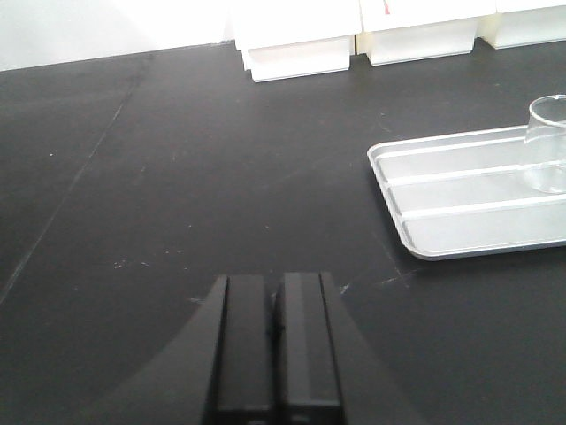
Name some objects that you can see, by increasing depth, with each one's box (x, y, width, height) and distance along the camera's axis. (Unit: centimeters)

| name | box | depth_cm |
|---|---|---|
| clear glass cup | [522, 95, 44, 99] | 33.0 |
| silver metal tray | [368, 126, 198, 134] | 34.1 |
| white plastic bin | [232, 0, 129, 81] | 53.7 |
| white plastic bin | [479, 0, 87, 49] | 53.7 |
| white plastic bin | [356, 0, 139, 66] | 54.0 |

